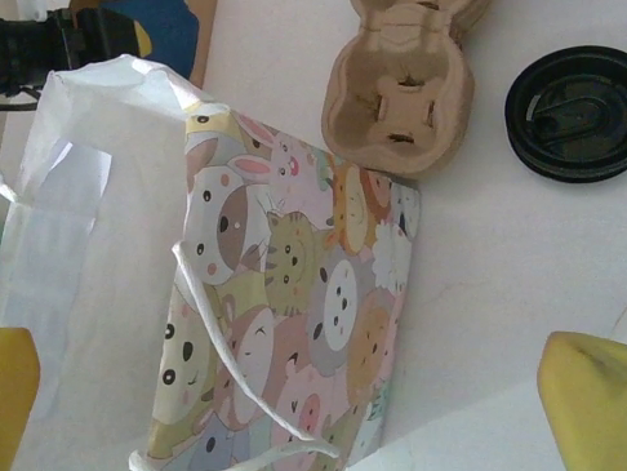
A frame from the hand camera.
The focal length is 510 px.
**Question:** If the black lid were pushed sideways toward the image's nearest edge, would it go left or right?
**Answer:** right

**Question:** Would you need to add to the black lid's x-coordinate to reach the centre's x?
**Answer:** no

